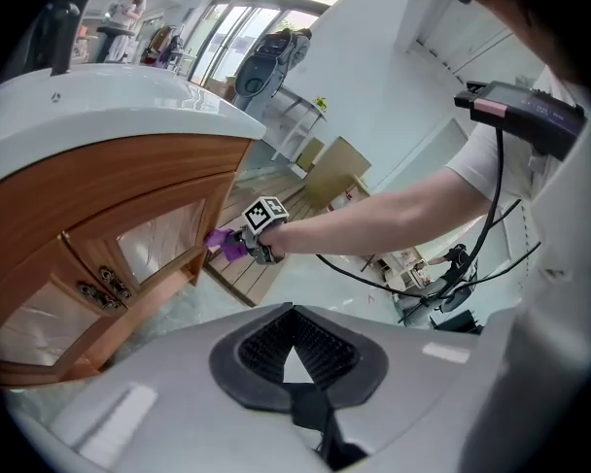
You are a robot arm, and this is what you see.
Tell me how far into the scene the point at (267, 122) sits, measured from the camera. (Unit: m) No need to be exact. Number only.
1.86

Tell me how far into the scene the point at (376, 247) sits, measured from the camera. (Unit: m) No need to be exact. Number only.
0.24

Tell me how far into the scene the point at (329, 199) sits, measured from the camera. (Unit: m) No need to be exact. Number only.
2.32

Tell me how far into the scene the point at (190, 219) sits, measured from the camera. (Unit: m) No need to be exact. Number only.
0.26

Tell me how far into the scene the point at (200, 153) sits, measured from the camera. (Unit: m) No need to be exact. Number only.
0.16

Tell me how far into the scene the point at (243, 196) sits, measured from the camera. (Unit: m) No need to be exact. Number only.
1.05

